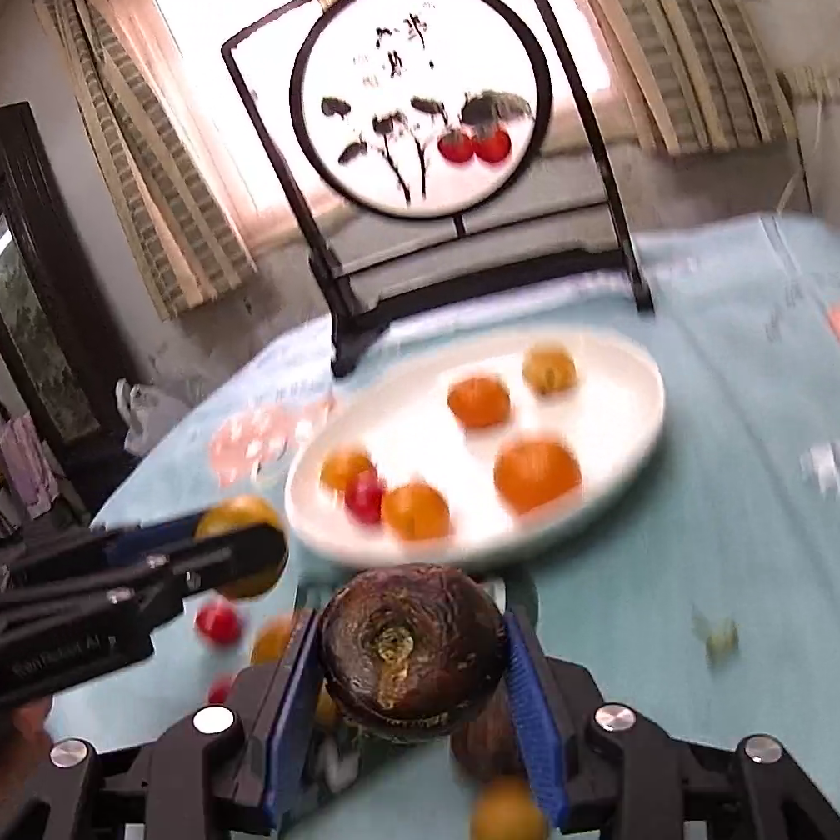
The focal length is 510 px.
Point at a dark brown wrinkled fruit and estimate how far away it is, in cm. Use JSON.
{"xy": [412, 638], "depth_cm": 10.4}
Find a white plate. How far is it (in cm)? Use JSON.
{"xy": [611, 420], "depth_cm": 31.2}
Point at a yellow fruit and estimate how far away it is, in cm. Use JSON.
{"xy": [508, 830], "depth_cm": 13.6}
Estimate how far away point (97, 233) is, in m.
1.284
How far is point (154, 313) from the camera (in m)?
1.444
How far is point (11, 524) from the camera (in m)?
2.411
